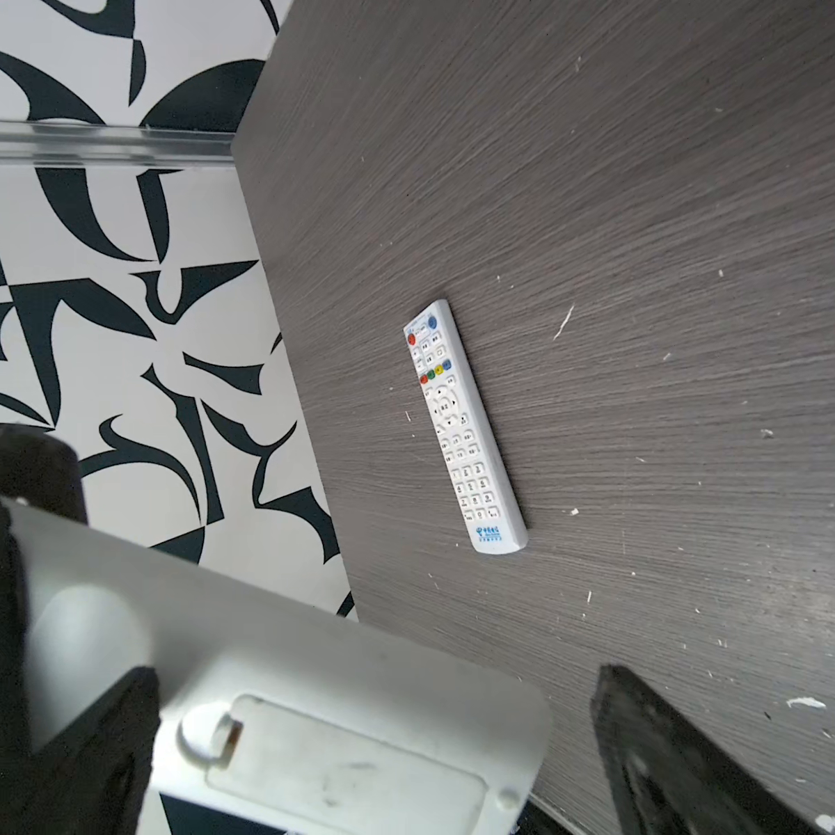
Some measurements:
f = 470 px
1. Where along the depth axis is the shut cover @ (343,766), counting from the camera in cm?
10.1
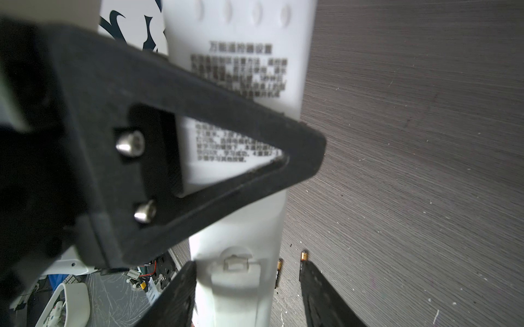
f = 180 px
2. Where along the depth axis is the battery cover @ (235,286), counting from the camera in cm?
9.3
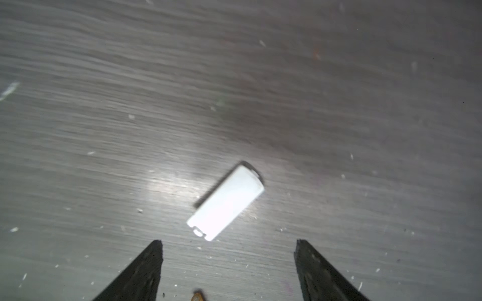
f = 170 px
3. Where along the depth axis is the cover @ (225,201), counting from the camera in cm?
12.6
